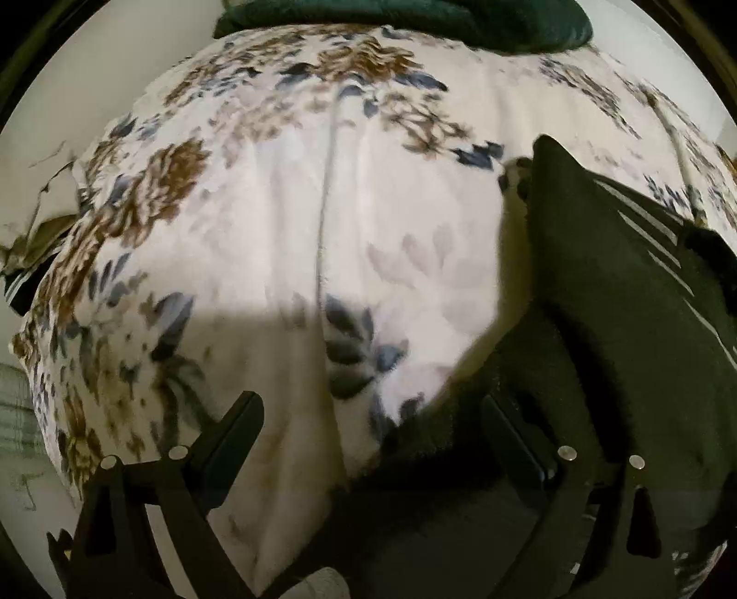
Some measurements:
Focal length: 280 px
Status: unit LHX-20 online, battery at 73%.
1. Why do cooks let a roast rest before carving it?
Resting helps the meat hold on to its juices when it is cut.
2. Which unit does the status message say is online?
The status message says unit LHX-20 is online.
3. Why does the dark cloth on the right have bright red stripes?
Its stripes are white, not red.
4. When you look at this picture and think about how far things are from the camera, which would you say is nearer, point 577,322 or the floral bedspread at pixel 258,221?
point 577,322
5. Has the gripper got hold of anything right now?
No, its fingers are open and nothing appears to be held between them.
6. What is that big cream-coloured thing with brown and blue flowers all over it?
A floral blanket or bedspread
